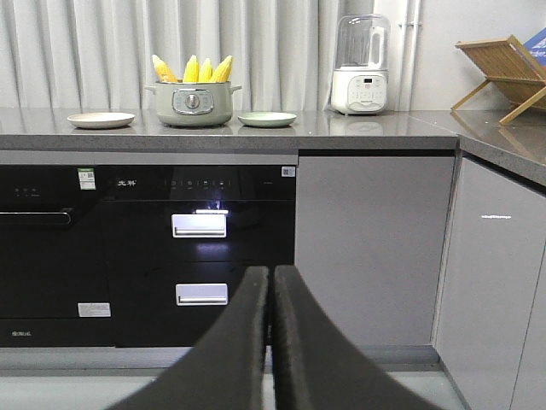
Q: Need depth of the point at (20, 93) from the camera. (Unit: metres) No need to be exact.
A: It's about 1.8 meters away.
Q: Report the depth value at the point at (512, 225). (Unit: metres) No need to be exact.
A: About 1.0 meters.
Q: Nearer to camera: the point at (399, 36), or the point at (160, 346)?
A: The point at (160, 346) sits closer.
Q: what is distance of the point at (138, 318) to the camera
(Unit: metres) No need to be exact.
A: It's 1.4 meters away.
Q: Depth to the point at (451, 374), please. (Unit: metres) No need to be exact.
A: It's 1.3 meters away.
